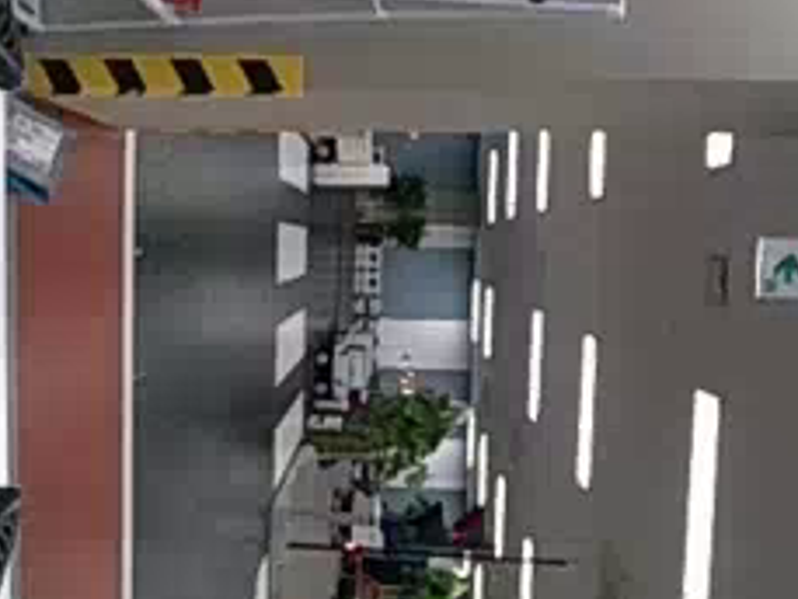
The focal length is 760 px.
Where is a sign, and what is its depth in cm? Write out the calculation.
Location: (792, 255)
Endpoints: (791, 238), (791, 301)
Span in pixels = 301 - 238 = 63 px
Real span ≈ 23.4 cm
Depth = focal length × real span / span in pixels = 760 × 23.4 / 63 = 282.3 cm
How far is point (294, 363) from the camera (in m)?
7.827
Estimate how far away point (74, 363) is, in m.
2.665
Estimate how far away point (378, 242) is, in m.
12.950
